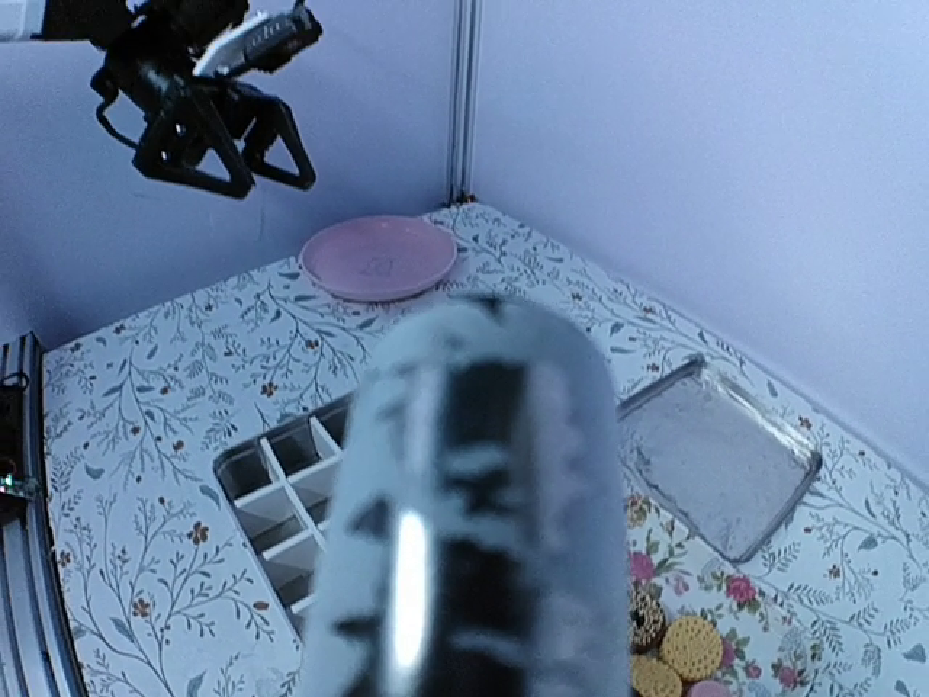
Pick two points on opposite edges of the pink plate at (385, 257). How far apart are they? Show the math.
Physical size ≈ 19.9 cm
Edge pixels: (299, 259), (455, 259)
Size in pixels = 455 − 299 = 156 px
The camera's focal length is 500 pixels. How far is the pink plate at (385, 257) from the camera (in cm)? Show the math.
Depth = focal length × physical size / size in pixels = 500 × 19.9 / 156 = 63.8 cm
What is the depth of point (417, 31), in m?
0.645
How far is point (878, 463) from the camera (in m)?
0.397
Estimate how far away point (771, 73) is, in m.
0.394
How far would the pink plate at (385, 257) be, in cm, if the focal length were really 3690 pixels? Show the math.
Depth = focal length × physical size / size in pixels = 3690 × 19.9 / 156 = 470.7 cm
